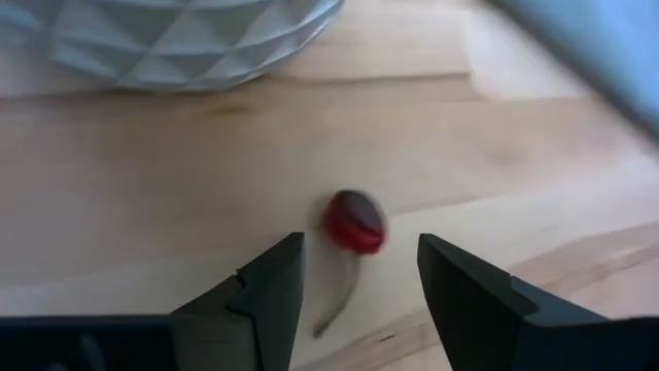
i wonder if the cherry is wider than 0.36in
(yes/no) Yes
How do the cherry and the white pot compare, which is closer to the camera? The white pot
